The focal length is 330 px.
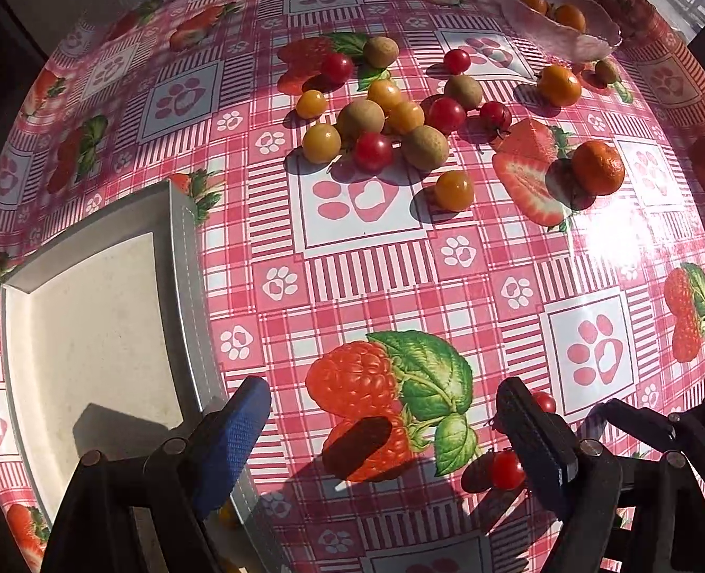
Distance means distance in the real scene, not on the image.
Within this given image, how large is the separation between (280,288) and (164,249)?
84mm

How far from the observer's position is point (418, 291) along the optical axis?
171 mm

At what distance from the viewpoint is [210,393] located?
0.144 metres

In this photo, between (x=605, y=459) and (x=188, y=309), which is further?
(x=188, y=309)

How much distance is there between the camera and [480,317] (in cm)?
16.7

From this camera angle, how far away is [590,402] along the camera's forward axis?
15.0 cm

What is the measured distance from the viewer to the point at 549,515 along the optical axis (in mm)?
138

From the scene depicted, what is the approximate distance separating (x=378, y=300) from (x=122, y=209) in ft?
0.542

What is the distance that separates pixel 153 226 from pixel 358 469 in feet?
0.630

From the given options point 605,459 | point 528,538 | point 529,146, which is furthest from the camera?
point 529,146

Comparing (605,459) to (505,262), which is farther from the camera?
(505,262)

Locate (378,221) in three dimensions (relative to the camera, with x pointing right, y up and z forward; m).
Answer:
(0.014, 0.036, 0.180)

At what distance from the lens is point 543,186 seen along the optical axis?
0.179m

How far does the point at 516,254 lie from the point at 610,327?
82 millimetres

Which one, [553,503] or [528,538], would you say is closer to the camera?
[553,503]

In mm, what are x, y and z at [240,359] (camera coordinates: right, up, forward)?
(-61, -39, 168)

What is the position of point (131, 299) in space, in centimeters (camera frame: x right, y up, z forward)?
(-14.4, -0.8, 17.7)

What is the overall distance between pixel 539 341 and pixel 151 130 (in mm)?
315

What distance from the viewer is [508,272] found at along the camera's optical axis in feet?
0.559

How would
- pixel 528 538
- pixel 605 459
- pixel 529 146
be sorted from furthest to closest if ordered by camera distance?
pixel 529 146 > pixel 528 538 > pixel 605 459

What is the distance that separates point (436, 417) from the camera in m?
0.156

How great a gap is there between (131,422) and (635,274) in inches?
13.88

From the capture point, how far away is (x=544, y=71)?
17.4 cm
